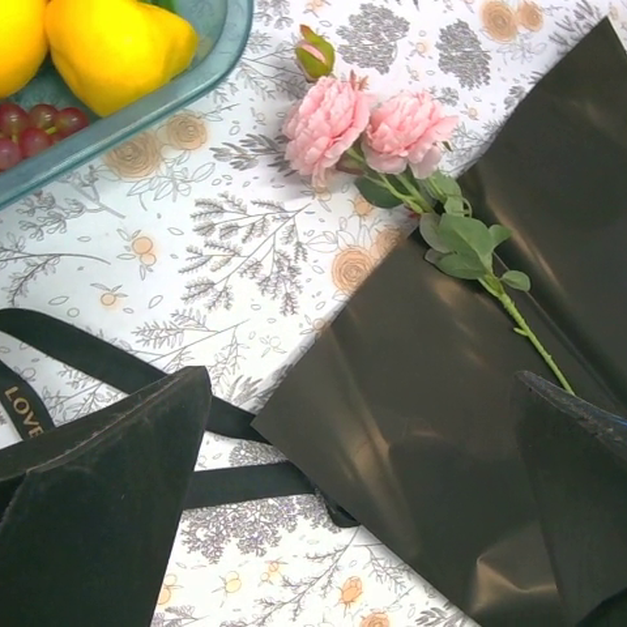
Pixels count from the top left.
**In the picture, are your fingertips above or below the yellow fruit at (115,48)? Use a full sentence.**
In the picture, the fingertips are below the yellow fruit at (115,48).

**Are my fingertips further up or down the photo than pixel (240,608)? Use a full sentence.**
The fingertips are further up in the photo.

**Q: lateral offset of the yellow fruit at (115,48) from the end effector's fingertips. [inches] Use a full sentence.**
The TCP must translate sideways to align with the yellow fruit at (115,48), by 5.4 inches left.

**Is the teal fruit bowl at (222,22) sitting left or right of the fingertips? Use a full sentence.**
The lateral correction needed for the teal fruit bowl is to the left.

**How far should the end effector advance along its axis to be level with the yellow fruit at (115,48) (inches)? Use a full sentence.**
The axial distance from the jaws to the yellow fruit at (115,48) is 8.3 inches.

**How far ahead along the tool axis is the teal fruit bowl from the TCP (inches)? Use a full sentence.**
Along where the gripper points, the separation between its tips and the teal fruit bowl is 9.5 inches.

